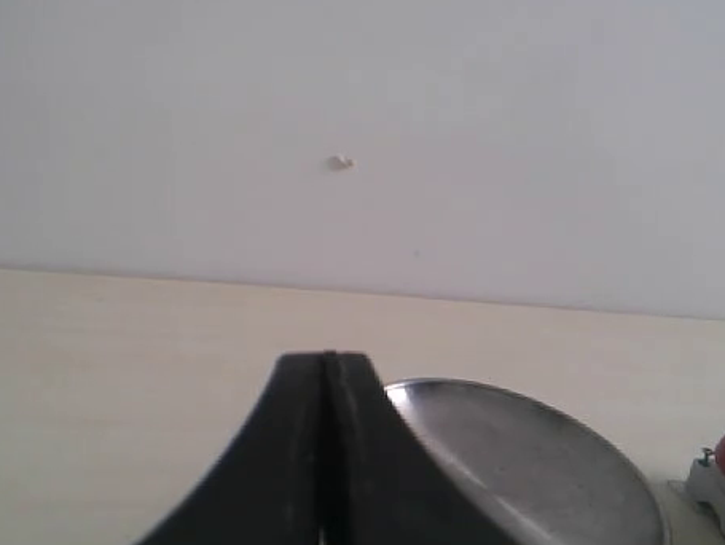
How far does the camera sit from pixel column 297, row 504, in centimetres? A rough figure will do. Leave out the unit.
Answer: 8
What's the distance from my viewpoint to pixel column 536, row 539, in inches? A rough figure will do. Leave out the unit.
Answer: 19
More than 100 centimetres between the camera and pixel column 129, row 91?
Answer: no
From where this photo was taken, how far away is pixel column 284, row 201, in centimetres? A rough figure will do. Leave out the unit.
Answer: 68
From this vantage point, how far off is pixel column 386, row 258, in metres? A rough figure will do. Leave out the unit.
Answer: 0.73
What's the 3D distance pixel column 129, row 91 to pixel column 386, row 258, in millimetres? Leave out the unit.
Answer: 274
